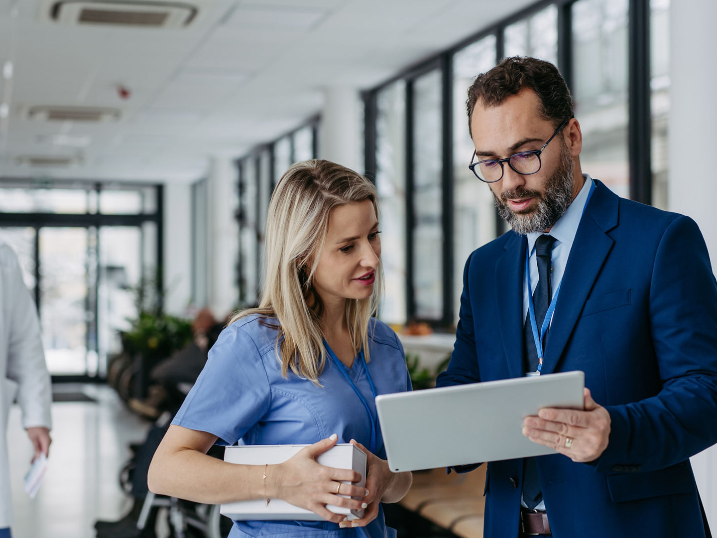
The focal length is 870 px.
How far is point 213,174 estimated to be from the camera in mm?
11556

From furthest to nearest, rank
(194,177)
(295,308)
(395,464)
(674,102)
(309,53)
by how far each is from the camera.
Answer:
(194,177), (309,53), (674,102), (295,308), (395,464)

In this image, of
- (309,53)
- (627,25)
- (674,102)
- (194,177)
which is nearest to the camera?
(674,102)

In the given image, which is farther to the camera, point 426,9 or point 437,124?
point 437,124

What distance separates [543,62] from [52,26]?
182 inches

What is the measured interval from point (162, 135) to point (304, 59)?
3802 mm

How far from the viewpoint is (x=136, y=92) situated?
24.9 feet

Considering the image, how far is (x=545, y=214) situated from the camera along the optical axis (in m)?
1.63

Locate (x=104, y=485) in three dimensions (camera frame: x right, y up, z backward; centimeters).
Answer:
(-183, -156, -618)

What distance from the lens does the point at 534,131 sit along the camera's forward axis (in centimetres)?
159

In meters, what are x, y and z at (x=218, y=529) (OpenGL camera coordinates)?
(-0.64, -1.20, -3.96)

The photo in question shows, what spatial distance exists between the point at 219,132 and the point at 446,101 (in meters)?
4.03

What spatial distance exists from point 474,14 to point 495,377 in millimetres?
4151

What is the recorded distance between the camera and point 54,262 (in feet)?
44.4

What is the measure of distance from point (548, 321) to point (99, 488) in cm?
519

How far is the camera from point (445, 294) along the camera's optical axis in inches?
255

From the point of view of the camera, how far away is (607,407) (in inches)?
53.1

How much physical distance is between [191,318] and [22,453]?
11.3 ft

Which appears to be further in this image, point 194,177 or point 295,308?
point 194,177

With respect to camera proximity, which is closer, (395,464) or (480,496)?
(395,464)

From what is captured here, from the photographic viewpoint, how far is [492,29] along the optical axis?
5717 mm

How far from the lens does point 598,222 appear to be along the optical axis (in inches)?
63.5

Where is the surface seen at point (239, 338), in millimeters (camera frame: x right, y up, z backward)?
(-218, -128, -1583)
